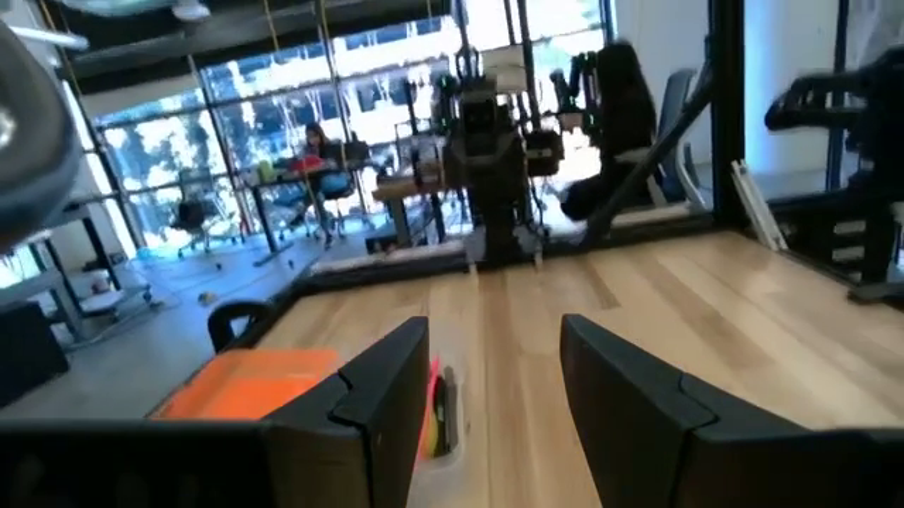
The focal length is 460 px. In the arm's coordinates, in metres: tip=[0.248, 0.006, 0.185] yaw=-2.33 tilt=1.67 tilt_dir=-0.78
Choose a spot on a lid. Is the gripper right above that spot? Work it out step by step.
Lid: at (246, 384)
Spot straight below the gripper: below the image
Offset right in the image ≈ -0.258 m
Offset up in the image ≈ 0.323 m
Image right, in the arm's axes = (cos(yaw), sin(yaw)) = (cos(-2.33), sin(-2.33)) = (-0.688, -0.725)
Image up, in the arm's axes = (-sin(yaw), cos(yaw)) = (0.725, -0.688)
Move = offset right * image right + offset up * image up = -0.258 * (-0.688, -0.725) + 0.323 * (0.725, -0.688) = (0.412, -0.035) m
New position = tip + move = (0.248, 0.006) + (0.412, -0.035) = (0.660, -0.029) m
Distance to move = sqrt(0.412^2 + (-0.035)^2) = 0.413 m
Lined up (within 0.02 m)? 0.413 >= 0.02, so no
